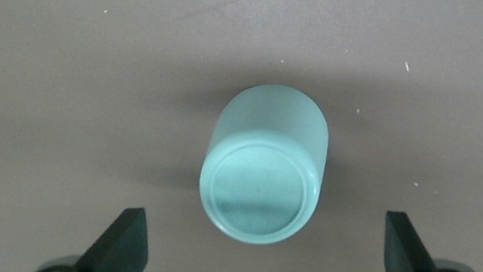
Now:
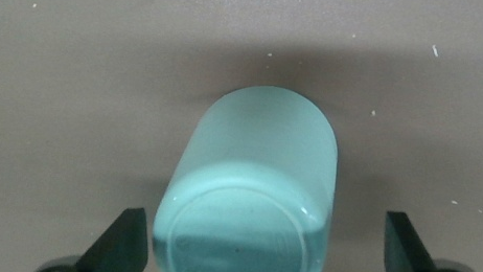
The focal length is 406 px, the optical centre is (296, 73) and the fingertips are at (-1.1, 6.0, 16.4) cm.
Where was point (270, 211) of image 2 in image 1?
[285, 164]
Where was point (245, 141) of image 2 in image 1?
[266, 119]
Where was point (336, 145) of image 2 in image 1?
[327, 134]
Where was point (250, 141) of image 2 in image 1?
[269, 119]
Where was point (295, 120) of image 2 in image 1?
[302, 109]
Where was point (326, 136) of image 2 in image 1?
[322, 124]
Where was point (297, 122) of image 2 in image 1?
[303, 110]
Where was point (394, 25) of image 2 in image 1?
[378, 46]
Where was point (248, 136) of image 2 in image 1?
[267, 116]
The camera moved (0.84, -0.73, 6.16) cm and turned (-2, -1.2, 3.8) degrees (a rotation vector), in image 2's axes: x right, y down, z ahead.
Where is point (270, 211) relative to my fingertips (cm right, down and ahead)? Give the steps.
Match in image 1: (285, 164)
Lens distortion: small
With the camera's turn undone = (285, 164) rotated by (2, 1.2, -3.8) degrees = (299, 149)
Disparity in y = 149 - 211 = -62 px
Pixels from centre = 149 - 73 = 76 px
Depth = (focal length * move down - pixels from centre * move ahead) / disparity = (406 * (-0.73) - 76 * 6.16) / (-62) = (-296.38 - 468.16) / (-62) = -764.54 / (-62) = 12.3 cm
Right of the camera = (x - centre x) * depth / focal length = (270 - 296) * 12.3 / 406 = -0.8 cm
Down from the camera = (y - centre y) * depth / focal length = (211 - 73) * 12.3 / 406 = 4.2 cm
From the fingertips = (right, down, depth) - fingertips = (-0.8, 4.2, 12.3) - (-1.1, 6.0, 16.4) = (0.3, -1.8, -4.1) cm
Would the fingertips close on that exact spot? no
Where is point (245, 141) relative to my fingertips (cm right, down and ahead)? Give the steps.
Match in image 1: (266, 119)
Lens distortion: small
With the camera's turn undone = (266, 119) rotated by (2, 1.2, -3.8) degrees = (277, 106)
Disparity in y = 106 - 141 = -35 px
Pixels from centre = 106 - 73 = 33 px
Depth = (focal length * move down - pixels from centre * move ahead) / disparity = (406 * (-0.73) - 33 * 6.16) / (-35) = (-296.38 - 203.28) / (-35) = -499.66 / (-35) = 14.3 cm
Right of the camera = (x - centre x) * depth / focal length = (245 - 296) * 14.3 / 406 = -1.8 cm
Down from the camera = (y - centre y) * depth / focal length = (141 - 73) * 14.3 / 406 = 2.4 cm
From the fingertips = (right, down, depth) - fingertips = (-1.8, 2.4, 14.3) - (-1.1, 6.0, 16.4) = (-0.7, -3.6, -2.1) cm
Would the fingertips close on that exact spot? no
